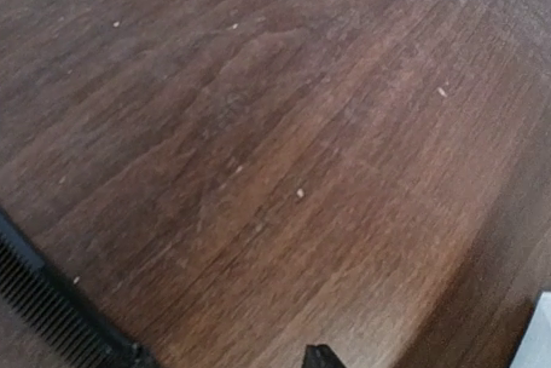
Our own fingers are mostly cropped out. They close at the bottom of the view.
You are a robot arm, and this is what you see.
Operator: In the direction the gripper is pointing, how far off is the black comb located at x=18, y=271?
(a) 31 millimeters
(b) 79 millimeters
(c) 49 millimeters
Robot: c
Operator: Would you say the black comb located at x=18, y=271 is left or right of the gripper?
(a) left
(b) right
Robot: a
